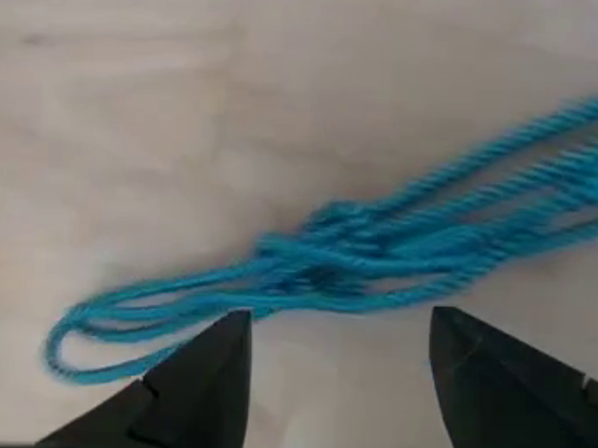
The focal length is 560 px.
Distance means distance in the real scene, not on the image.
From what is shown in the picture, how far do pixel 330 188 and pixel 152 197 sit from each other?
0.044 meters

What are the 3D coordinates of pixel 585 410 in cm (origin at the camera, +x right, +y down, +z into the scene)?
(3.3, 2.2, 6.5)

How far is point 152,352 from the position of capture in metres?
0.160

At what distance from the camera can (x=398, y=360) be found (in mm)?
147

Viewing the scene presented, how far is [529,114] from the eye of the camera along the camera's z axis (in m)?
0.114

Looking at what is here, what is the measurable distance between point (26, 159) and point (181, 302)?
0.053 meters

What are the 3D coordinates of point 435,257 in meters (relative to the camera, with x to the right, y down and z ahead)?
(0.029, 0.007, 0.122)

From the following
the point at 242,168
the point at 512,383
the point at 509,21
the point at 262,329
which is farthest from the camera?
the point at 262,329

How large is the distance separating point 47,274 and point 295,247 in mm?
76

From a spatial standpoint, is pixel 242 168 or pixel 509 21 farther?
pixel 242 168

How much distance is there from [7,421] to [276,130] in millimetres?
143

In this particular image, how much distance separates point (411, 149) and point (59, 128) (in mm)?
83

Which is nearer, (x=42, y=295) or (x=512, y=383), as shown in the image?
(x=512, y=383)

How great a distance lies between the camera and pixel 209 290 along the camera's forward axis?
0.142m

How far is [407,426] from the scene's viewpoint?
0.514ft

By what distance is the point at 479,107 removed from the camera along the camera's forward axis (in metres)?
0.115

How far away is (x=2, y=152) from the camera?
0.455 feet

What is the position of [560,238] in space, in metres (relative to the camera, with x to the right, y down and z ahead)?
(0.054, 0.003, 0.117)

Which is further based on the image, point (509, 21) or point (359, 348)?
point (359, 348)

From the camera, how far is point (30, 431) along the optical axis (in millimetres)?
186

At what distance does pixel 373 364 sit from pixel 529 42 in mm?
87

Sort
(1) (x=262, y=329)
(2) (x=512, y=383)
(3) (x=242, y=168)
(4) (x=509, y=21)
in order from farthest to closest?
(1) (x=262, y=329) > (3) (x=242, y=168) > (4) (x=509, y=21) > (2) (x=512, y=383)

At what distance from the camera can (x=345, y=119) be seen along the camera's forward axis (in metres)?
0.121
